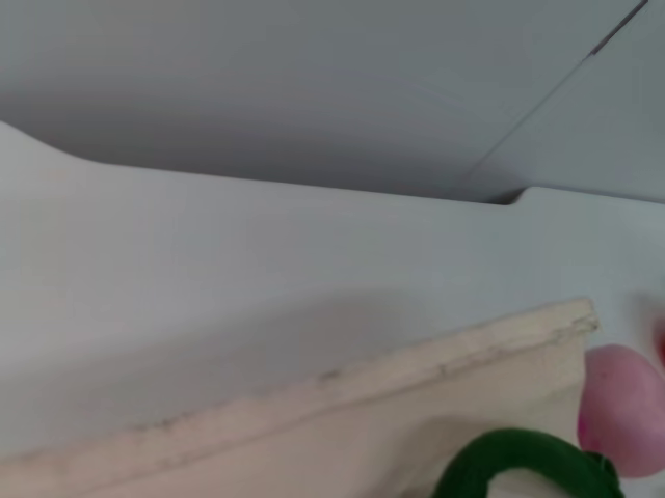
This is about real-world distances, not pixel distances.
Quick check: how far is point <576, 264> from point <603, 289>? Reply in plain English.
roughly 2.9 cm
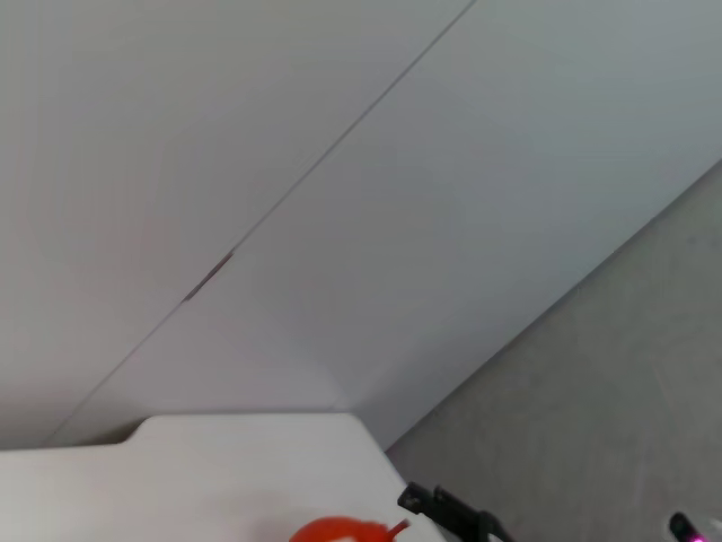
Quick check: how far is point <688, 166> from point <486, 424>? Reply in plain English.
roughly 53.7 cm
